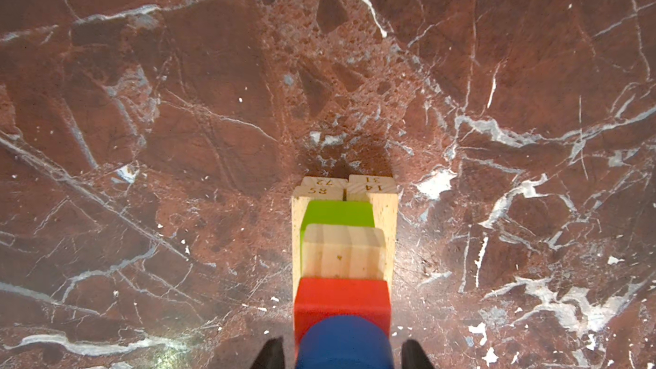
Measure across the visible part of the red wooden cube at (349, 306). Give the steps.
Physical span ≈ 3.0 cm
Opposite edges: (293, 313), (390, 301)
Apparent span = √((390 - 293)² + (313 - 301)²) = 98 px
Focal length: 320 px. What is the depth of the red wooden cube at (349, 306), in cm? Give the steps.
Distance = focal length · physical span / apparent span = 320 · 3.0 / 98 = 9.8 cm
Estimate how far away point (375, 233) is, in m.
0.115
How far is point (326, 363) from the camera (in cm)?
8.4
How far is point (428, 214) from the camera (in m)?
0.183
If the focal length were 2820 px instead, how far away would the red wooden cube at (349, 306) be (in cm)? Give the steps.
Distance = focal length · physical span / apparent span = 2820 · 3.0 / 98 = 86.3 cm
